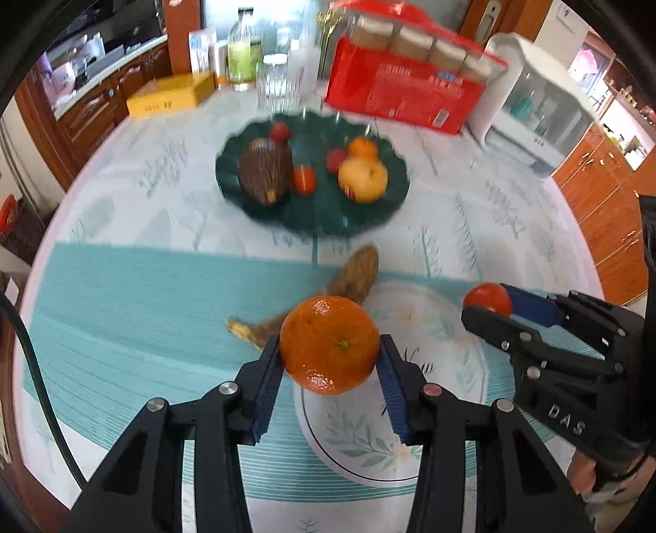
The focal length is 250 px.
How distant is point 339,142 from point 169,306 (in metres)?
0.309

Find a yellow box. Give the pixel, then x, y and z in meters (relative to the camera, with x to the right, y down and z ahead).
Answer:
(168, 96), at (-0.307, -0.352, 0.321)

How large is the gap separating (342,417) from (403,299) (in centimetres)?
12.9

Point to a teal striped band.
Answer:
[144,312]

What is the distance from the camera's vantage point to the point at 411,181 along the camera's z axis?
1.074 feet

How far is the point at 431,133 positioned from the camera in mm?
410

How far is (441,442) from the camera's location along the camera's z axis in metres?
0.051

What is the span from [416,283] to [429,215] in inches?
4.15

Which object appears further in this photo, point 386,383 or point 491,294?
point 491,294

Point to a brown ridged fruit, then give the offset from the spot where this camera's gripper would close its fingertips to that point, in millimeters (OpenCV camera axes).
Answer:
[265,171], offset (-59, -139, 96)

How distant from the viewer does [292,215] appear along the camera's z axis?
10.27 inches

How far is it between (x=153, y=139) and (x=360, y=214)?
38.1cm

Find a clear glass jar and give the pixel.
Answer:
[277,84]

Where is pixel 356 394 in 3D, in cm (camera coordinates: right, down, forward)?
(2.6, 10.2, 20.3)

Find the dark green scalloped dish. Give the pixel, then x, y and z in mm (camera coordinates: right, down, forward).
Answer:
(316,222), at (-10, -57, 254)

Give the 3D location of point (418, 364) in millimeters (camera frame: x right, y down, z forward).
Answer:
(89, 83, 221)

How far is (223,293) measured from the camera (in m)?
0.224

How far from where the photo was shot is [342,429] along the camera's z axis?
188 mm

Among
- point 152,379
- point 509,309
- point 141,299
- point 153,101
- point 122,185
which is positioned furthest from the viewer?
point 153,101

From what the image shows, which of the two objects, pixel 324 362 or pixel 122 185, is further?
pixel 122 185

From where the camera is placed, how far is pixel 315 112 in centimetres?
33.2

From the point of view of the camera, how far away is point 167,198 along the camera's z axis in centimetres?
26.0

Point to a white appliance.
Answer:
(537,103)
